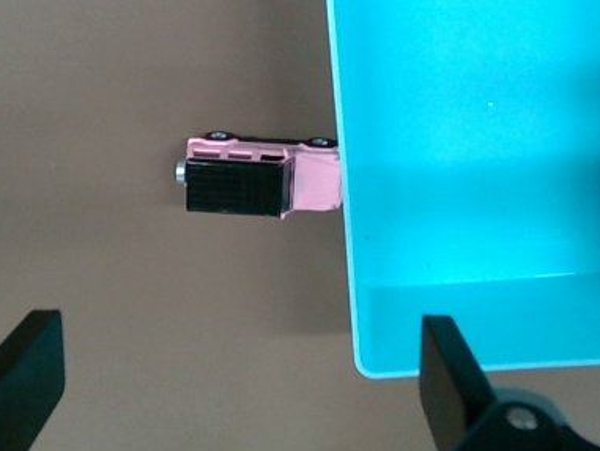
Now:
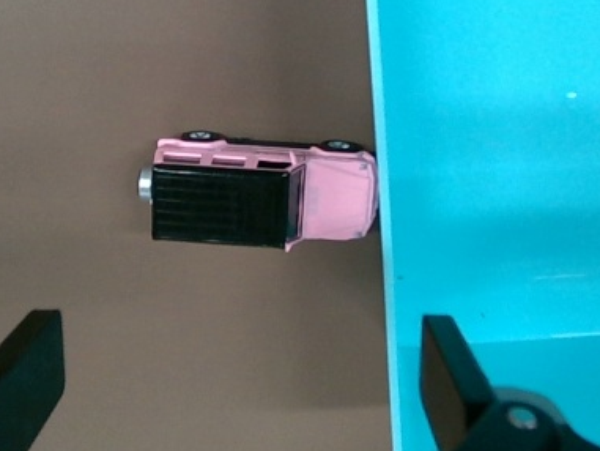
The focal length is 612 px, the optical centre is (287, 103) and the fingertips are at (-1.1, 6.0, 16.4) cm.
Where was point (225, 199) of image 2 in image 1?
[238, 183]
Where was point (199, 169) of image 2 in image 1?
[219, 162]
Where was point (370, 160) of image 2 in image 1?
[340, 153]
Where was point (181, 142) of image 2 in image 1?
[205, 141]
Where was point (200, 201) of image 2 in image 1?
[221, 184]
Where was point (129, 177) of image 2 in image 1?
[166, 165]
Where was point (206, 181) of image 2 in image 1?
[225, 170]
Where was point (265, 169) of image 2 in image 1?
[266, 161]
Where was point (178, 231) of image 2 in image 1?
[205, 205]
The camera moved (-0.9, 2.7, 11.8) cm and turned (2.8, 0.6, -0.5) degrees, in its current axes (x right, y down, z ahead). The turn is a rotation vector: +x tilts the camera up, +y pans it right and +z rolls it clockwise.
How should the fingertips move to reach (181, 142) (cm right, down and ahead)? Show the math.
Match in image 1: (205, 141)
Lens distortion: small
Corrected for the turn = (205, 141) rotated by (-2.8, -0.6, 0.5) degrees = (198, 170)
Shift in y = 170 - 142 = 28 px
Pixels from centre = 170 - 103 = 67 px
Depth = (focal length * move down - pixels from centre * move ahead) / shift = (612 * 2.7 - 67 * 11.8) / 28 = (1652.4 - 790.6) / 28 = 861.8 / 28 = 30.8 cm
Right of the camera = (x - centre x) * depth / focal length = (181 - 287) * 30.8 / 612 = -5.3 cm
Down from the camera = (y - centre y) * depth / focal length = (142 - 103) * 30.8 / 612 = 2.0 cm
From the fingertips = (right, down, depth) - fingertips = (-5.3, 2.0, 30.8) - (-1.1, 6.0, 16.4) = (-4.2, -4.0, 14.4) cm
Between the fingers? no
